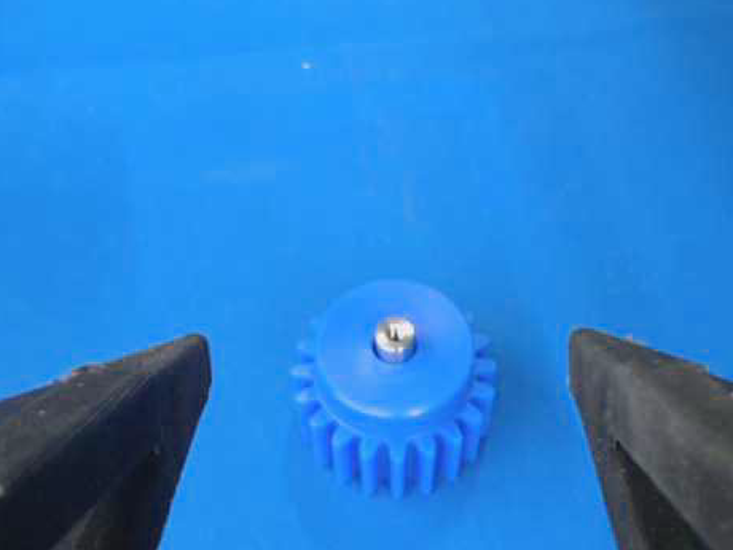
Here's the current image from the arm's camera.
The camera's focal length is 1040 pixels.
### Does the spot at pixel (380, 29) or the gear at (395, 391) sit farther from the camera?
spot at pixel (380, 29)

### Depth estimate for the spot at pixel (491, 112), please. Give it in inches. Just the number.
16.7

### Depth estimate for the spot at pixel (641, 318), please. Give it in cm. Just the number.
36.5

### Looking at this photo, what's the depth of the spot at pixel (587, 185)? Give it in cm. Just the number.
40.1

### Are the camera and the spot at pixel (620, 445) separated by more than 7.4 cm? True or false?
true

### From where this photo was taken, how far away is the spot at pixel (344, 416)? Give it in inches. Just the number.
12.1

